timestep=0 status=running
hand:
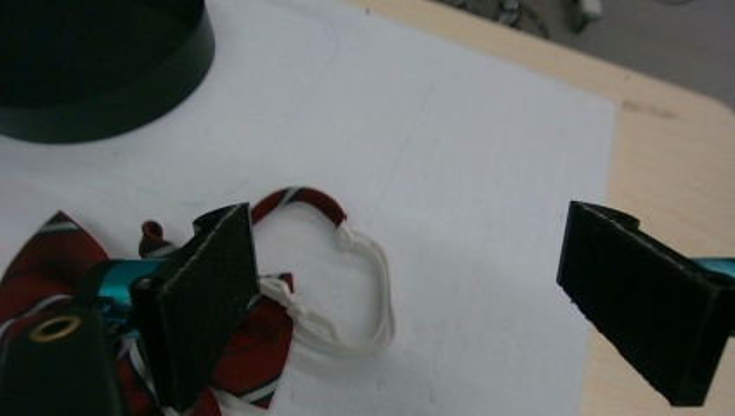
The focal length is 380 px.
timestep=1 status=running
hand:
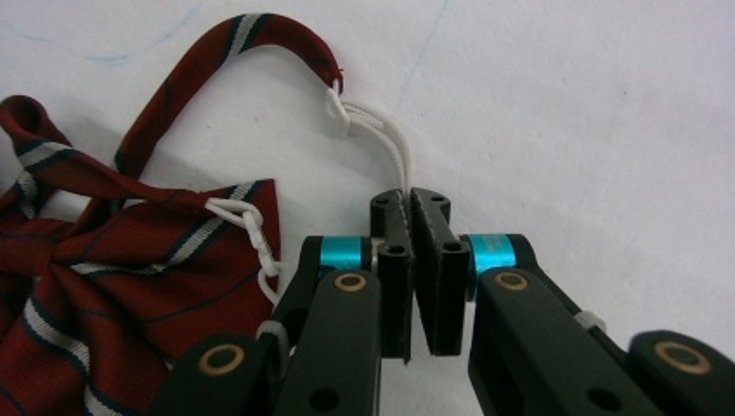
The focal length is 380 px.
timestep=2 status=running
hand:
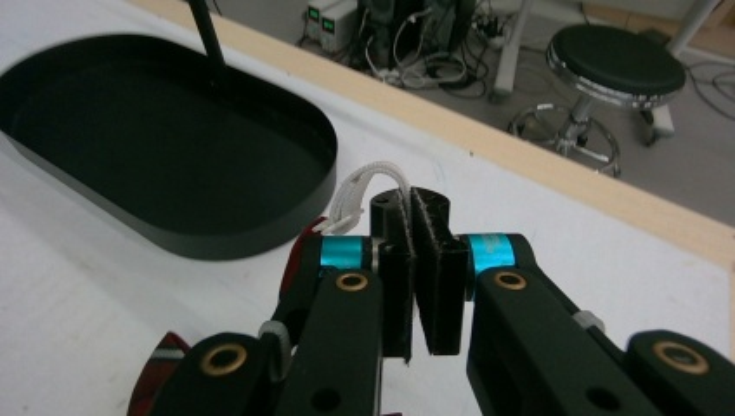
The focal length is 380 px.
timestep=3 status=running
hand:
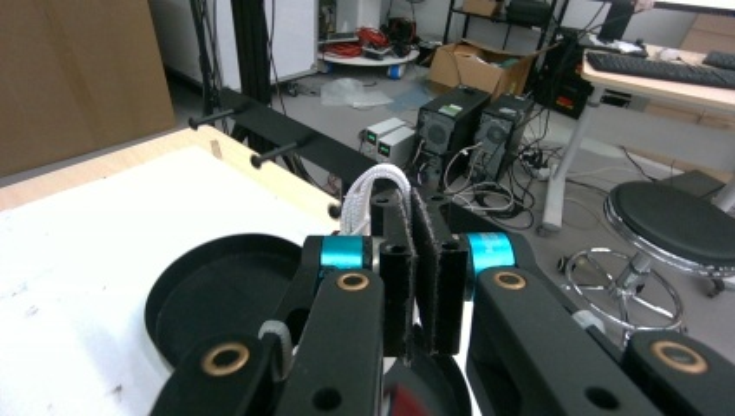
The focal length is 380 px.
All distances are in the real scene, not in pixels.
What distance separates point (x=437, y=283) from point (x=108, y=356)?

345 mm

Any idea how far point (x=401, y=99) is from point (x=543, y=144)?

985 mm

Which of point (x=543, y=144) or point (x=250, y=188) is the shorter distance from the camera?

Point (x=250, y=188)

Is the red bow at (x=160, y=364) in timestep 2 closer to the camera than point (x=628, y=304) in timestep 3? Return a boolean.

True

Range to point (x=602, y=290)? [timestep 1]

111 mm

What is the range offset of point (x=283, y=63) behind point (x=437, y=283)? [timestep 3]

2347 mm

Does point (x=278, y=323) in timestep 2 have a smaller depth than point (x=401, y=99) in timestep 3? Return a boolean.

True

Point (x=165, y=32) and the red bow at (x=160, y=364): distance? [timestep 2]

384 mm

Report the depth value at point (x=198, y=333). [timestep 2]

212 mm

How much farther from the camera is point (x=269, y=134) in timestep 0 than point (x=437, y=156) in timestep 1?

113 mm

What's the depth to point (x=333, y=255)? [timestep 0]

195 mm

